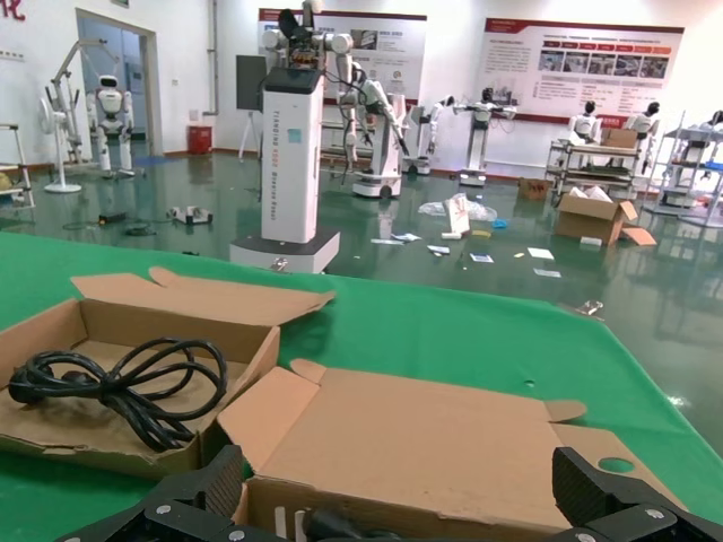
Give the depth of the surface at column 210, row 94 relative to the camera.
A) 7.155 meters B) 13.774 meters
A
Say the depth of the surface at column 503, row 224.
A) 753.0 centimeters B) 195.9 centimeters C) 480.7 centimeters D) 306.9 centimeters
C
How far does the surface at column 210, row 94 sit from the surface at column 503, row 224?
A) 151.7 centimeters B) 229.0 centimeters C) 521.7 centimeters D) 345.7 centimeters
C
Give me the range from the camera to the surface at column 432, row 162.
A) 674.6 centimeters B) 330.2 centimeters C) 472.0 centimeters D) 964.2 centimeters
A
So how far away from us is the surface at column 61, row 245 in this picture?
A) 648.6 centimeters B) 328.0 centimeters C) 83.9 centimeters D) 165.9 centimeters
C
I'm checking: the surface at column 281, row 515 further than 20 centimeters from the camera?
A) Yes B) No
A
